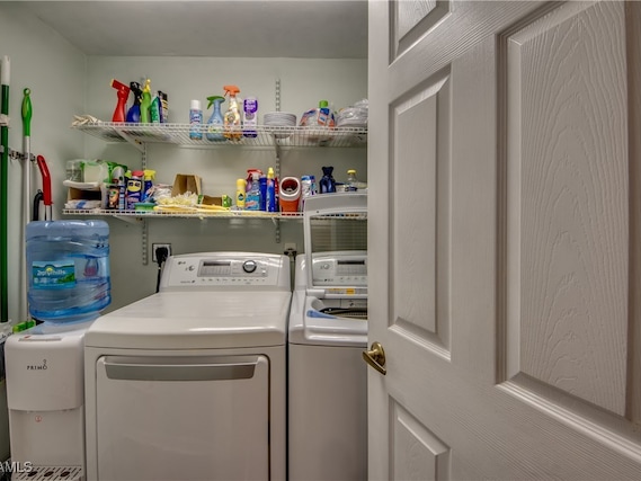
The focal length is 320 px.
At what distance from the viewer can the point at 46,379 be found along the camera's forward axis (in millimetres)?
1171

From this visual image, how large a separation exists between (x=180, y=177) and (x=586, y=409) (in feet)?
7.10

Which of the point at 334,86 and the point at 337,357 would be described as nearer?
the point at 337,357

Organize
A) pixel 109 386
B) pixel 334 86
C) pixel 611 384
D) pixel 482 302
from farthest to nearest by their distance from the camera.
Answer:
pixel 334 86, pixel 109 386, pixel 482 302, pixel 611 384

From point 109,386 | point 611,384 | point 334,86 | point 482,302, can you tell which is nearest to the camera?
point 611,384

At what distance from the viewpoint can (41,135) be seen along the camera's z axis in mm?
1806

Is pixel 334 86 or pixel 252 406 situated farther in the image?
pixel 334 86

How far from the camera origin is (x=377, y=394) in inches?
34.3

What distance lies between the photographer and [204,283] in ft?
5.90

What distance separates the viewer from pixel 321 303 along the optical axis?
1.65 metres

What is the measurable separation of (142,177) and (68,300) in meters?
0.85

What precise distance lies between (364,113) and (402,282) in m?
1.37

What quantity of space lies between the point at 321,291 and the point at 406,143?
3.53 feet

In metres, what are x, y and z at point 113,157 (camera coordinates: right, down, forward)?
(-1.43, -0.57, 2.17)

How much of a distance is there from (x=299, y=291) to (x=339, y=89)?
1.44 m

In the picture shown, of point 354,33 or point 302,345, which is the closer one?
point 302,345

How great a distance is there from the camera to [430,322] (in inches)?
26.0

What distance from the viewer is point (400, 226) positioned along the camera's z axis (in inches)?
29.6

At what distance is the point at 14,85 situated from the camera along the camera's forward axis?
5.40 ft

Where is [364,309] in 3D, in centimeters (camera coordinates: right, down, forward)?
(23, 36, 169)

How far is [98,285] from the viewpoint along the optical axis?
5.27ft

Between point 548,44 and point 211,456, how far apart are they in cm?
145

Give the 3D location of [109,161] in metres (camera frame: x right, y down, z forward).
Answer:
(-1.42, -0.53, 2.12)
